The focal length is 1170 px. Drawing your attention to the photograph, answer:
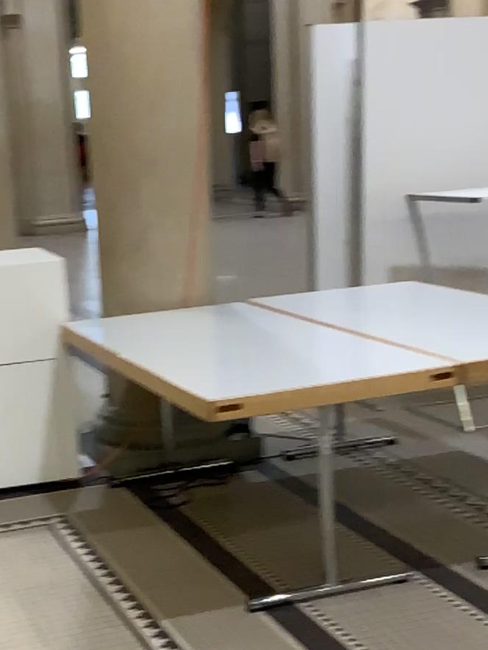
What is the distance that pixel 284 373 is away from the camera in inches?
144

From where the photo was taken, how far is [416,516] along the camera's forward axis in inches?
174

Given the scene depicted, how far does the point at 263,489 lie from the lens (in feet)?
15.7

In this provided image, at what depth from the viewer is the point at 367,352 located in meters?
3.96

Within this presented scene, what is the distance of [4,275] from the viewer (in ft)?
16.0

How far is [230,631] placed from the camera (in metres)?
3.50

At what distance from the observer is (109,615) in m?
3.66
